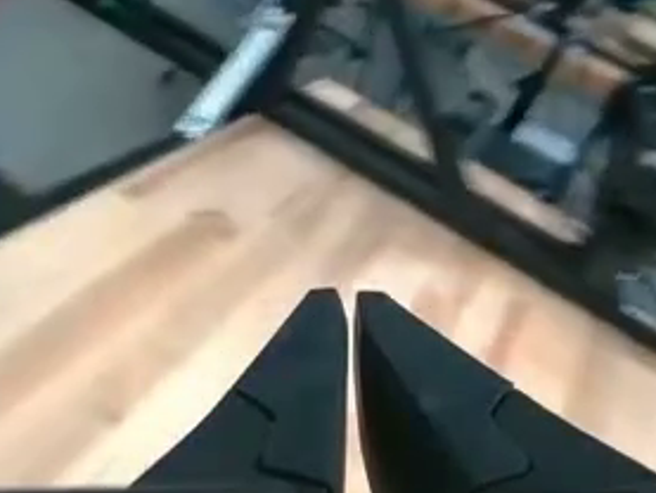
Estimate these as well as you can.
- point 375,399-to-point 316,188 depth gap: 61 cm.
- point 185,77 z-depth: 79 cm.
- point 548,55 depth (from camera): 168 cm.
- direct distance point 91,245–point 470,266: 34 cm.
